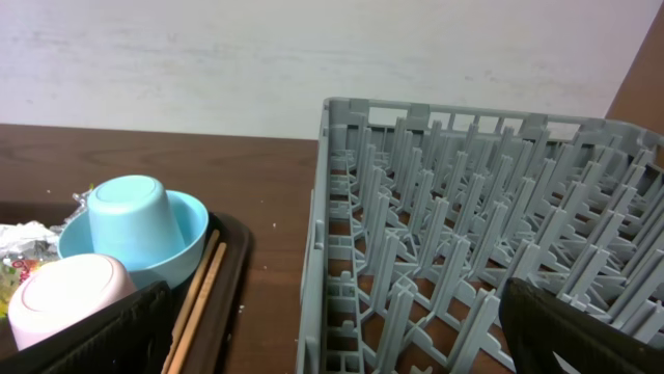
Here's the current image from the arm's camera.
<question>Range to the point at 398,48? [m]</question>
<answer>0.544 m</answer>
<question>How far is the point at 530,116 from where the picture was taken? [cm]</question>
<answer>46.4 cm</answer>
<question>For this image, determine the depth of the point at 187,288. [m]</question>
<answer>0.299 m</answer>
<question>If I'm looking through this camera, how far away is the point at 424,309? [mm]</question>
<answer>296 mm</answer>
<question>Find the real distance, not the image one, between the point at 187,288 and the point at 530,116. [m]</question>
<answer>0.477 m</answer>
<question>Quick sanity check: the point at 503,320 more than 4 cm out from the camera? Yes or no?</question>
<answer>Yes</answer>
